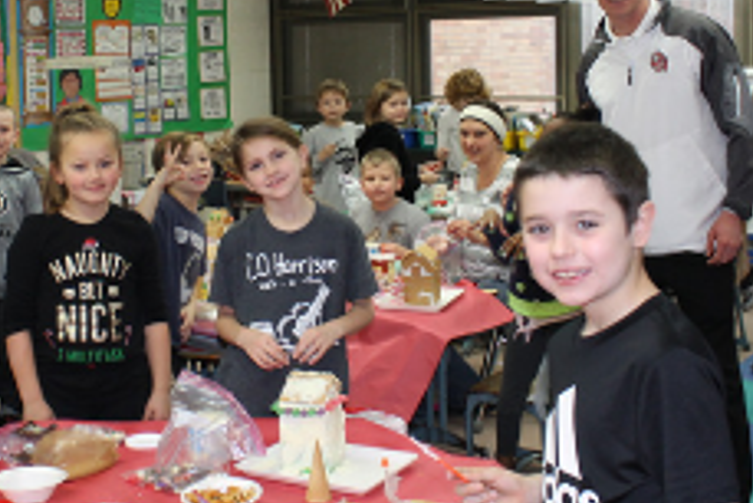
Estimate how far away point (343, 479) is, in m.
2.27
